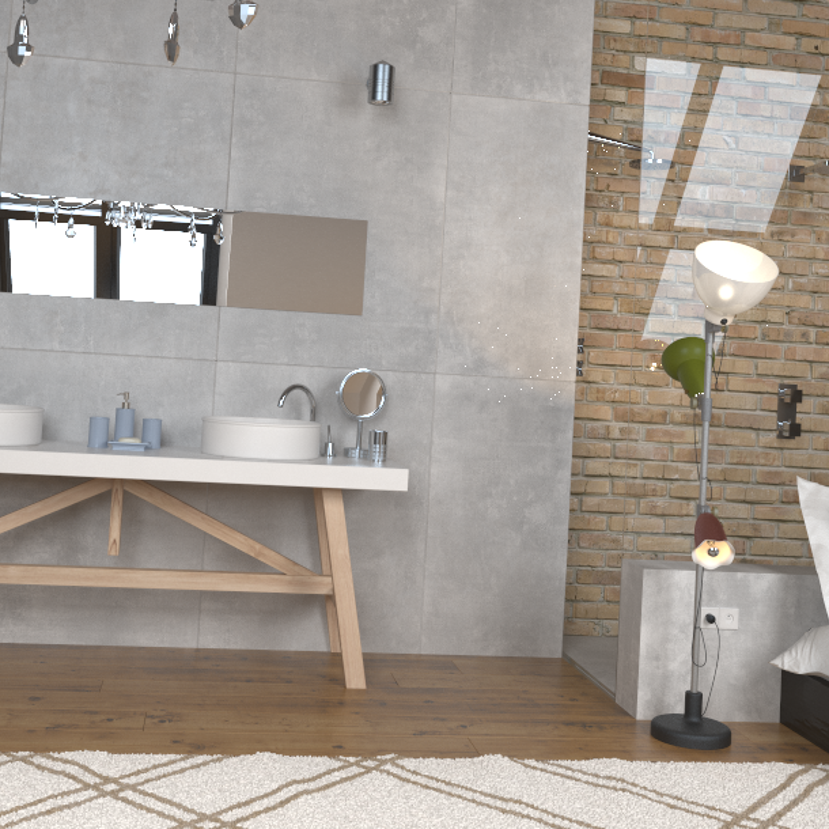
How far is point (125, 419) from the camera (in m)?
4.424
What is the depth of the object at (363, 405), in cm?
463.7
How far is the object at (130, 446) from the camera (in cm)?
432.5
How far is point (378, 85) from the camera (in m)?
4.655
